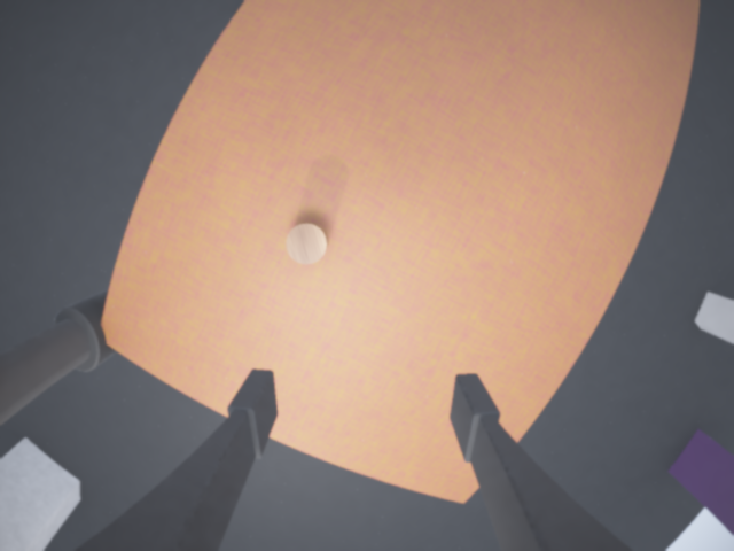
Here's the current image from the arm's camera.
Need the left-right offset of the cylinder wrt the fingertips. In cm, please. Tell me briefly.
=> Approximately 5.4 centimeters left.
Need the left-right offset of the surface at 570,203 wrt the fingertips. In cm, please. Tell me briefly.
=> Approximately 23.6 centimeters right.
Need the left-right offset of the surface at 280,189 wrt the fingertips. In cm, please. Tell me briefly.
=> Approximately 8.6 centimeters left.
Need the left-right offset of the surface at 451,386 wrt the fingertips. In cm, please. Tell me briefly.
=> Approximately 9.9 centimeters right.
Compute the up-down displacement of the cylinder from the gripper's pointing axis in the end effector's frame. In cm, please. Answer in a sentence.
=> Shift 3.2 centimeters up to line up.
